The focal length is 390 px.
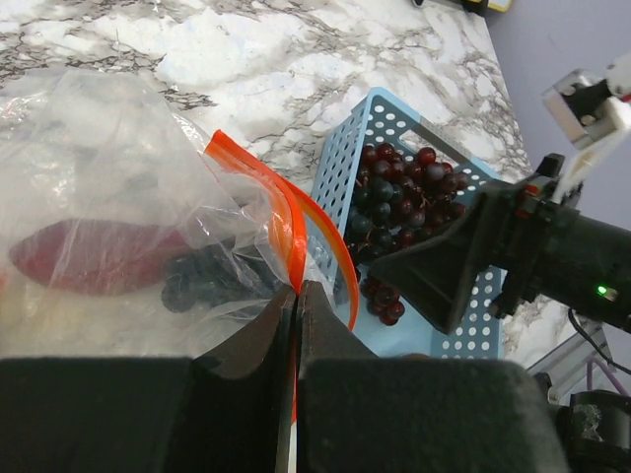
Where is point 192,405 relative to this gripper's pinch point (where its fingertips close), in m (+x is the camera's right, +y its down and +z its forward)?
(-0.004, -0.004, -0.116)

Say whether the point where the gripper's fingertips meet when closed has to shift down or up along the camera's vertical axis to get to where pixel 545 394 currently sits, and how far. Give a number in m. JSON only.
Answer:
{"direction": "down", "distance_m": 0.194}

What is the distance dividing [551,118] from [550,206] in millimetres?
562

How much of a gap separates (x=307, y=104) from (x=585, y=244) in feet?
0.964

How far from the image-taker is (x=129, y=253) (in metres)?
0.261

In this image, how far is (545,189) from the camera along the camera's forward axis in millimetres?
222

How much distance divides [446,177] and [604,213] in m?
0.400

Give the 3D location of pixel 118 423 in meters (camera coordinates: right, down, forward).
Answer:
(-0.016, 0.014, 0.030)

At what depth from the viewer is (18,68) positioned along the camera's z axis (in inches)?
10.65

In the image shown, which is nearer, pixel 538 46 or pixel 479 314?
pixel 479 314

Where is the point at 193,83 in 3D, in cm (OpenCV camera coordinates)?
(-11.2, -14.2, 34.3)

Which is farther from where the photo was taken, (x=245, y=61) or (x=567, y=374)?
(x=567, y=374)

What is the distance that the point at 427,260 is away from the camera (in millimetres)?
257

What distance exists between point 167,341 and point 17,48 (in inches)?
9.21

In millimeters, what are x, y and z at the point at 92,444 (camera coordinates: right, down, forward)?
(-17, 15, 29)

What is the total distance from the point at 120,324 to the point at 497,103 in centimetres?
64.9

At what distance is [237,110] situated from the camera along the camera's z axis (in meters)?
0.362

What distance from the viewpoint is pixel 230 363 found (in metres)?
0.073

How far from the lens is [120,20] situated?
318 millimetres

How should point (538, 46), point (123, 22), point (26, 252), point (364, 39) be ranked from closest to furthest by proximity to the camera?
point (26, 252)
point (123, 22)
point (364, 39)
point (538, 46)

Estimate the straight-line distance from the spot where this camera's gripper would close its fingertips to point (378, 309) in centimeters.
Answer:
25.0

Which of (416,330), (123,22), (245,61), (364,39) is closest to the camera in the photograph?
(123,22)

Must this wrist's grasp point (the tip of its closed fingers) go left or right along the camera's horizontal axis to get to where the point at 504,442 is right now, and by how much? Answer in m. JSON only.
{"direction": "right", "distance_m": 0.021}

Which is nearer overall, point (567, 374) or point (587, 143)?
point (587, 143)

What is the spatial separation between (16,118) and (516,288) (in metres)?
0.346

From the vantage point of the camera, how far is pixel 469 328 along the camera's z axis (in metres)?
0.405

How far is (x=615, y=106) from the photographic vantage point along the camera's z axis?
0.651 feet
